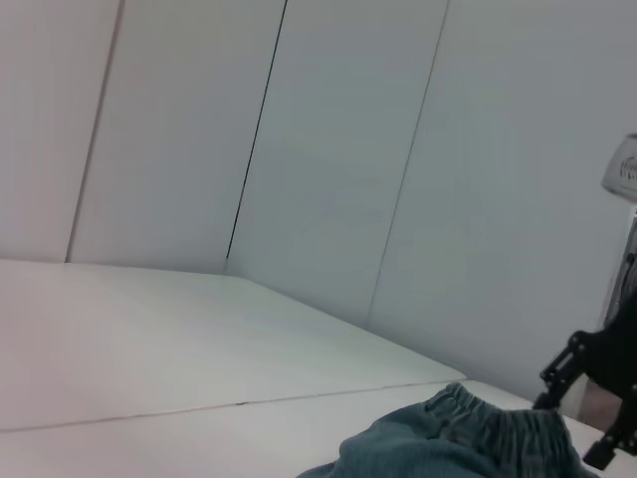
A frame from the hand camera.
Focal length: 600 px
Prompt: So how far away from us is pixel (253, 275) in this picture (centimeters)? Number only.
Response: 132.3

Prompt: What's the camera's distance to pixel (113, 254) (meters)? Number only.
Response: 1.115

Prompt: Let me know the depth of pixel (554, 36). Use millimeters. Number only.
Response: 964

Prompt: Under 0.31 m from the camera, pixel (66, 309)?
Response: no

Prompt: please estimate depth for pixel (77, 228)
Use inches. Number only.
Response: 41.2

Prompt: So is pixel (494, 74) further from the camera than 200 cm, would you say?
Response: no

